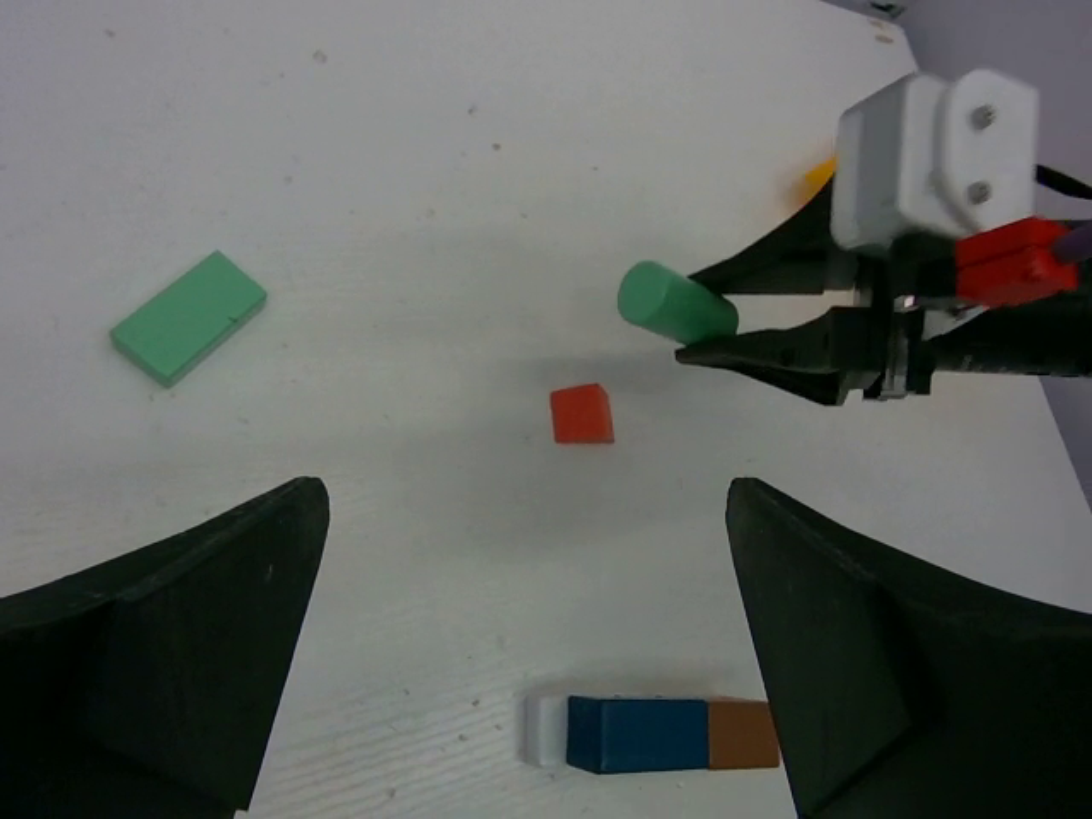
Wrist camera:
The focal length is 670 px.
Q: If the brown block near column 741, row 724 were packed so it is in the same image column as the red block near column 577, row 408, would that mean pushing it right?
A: no
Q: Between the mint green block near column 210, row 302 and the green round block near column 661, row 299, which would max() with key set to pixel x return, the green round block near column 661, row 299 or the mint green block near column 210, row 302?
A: the green round block
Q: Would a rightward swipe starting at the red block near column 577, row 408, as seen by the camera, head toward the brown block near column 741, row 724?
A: yes
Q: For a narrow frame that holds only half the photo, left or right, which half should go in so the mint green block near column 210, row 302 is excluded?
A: right
